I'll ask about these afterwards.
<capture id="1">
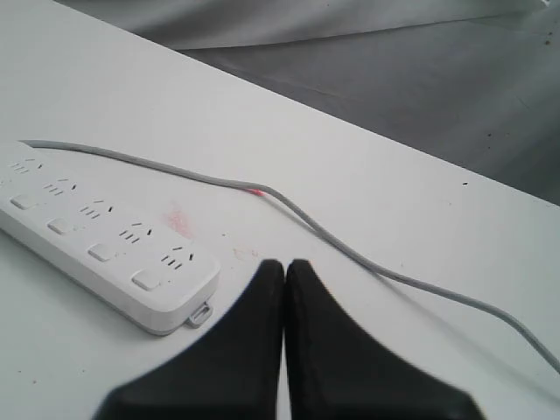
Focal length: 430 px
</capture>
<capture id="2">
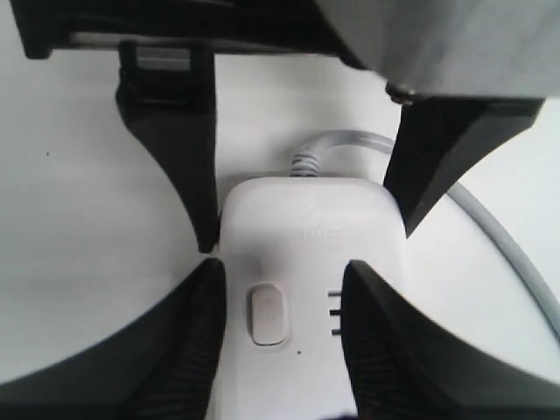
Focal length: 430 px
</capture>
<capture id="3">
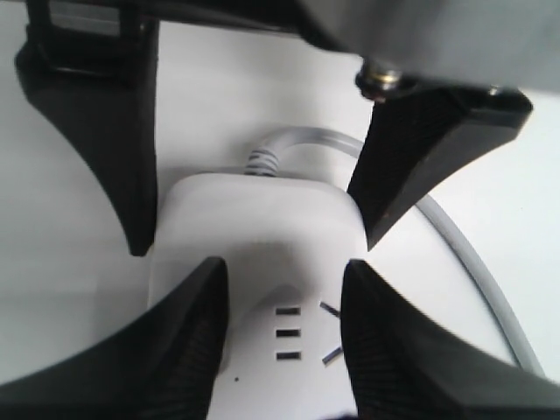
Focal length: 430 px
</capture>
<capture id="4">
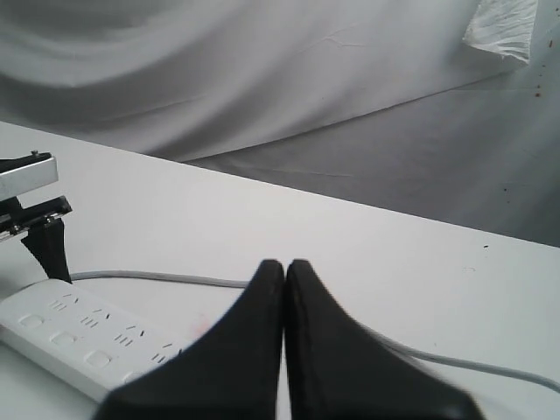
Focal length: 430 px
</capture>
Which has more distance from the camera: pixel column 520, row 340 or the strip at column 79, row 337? pixel column 520, row 340
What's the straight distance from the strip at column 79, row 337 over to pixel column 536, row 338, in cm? 43.6
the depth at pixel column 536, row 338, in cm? 44.2
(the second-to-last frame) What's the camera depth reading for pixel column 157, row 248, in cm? 13.0
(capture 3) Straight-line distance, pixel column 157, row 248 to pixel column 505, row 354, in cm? 14.9
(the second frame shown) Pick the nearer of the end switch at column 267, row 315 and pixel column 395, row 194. end switch at column 267, row 315
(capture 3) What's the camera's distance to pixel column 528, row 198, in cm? 20.7
